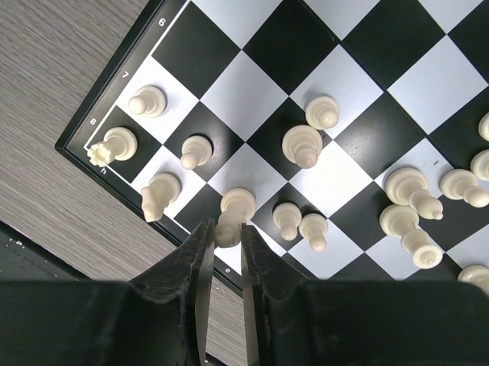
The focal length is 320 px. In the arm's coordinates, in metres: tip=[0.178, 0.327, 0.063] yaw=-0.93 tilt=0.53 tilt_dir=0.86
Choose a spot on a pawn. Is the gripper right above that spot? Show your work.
Pawn: pixel (459, 184)
Where the gripper would land: (226, 230)
Offset right in the picture ≈ 0.111 m
Offset up in the picture ≈ 0.022 m
Picture right, in the arm's axes = (cos(yaw), sin(yaw)) = (cos(-0.93), sin(-0.93)) = (0.598, -0.802)
Picture up, in the arm's axes = (-sin(yaw), cos(yaw)) = (0.802, 0.598)
Move = offset right × picture right + offset up × picture up = 0.111 × (0.598, -0.802) + 0.022 × (0.802, 0.598) = (0.084, -0.076) m
Goal = tip + move = (0.178, 0.327) + (0.084, -0.076) = (0.262, 0.251) m
Distance to move = √(0.084² + (-0.076)²) = 0.113 m
Lined up (within 0.02 m)? 0.113 ≥ 0.02, so no
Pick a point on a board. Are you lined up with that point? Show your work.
Board: pixel (239, 66)
Where the gripper would land: (226, 230)
Offset right in the picture ≈ 0.002 m
Offset up in the picture ≈ 0.073 m
Picture right, in the arm's axes = (cos(yaw), sin(yaw)) = (cos(-0.93), sin(-0.93)) = (0.598, -0.802)
Picture up, in the arm's axes = (-sin(yaw), cos(yaw)) = (0.802, 0.598)
Move = offset right × picture right + offset up × picture up = 0.002 × (0.598, -0.802) + 0.073 × (0.802, 0.598) = (0.060, 0.042) m
Goal = tip + move = (0.178, 0.327) + (0.060, 0.042) = (0.238, 0.369) m
Distance to move = √(0.060² + 0.042²) = 0.073 m
Lined up (within 0.02 m)? 0.073 ≥ 0.02, so no
